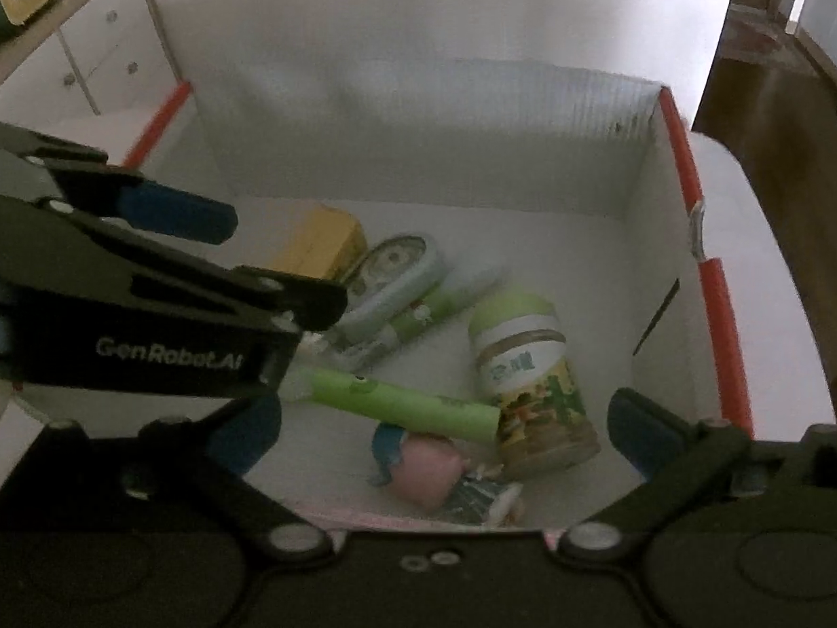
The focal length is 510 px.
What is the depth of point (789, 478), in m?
0.07
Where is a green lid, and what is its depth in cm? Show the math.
Location: (504, 305)
Endpoints: (470, 318), (543, 298)
Size in the image = √((543 - 470)² + (318 - 298)²) = 76 px
Real size ≈ 3.5 cm
Distance = focal length × real size / size in the image = 510 × 3.5 / 76 = 23.5 cm
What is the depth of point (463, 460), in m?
0.20
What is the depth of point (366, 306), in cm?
24.4
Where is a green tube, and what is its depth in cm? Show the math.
Location: (421, 412)
Endpoints: (310, 386), (496, 429)
Size in the image = √((496 - 310)² + (429 - 386)²) = 191 px
Real size ≈ 7.9 cm
Distance = focal length × real size / size in the image = 510 × 7.9 / 191 = 21.1 cm
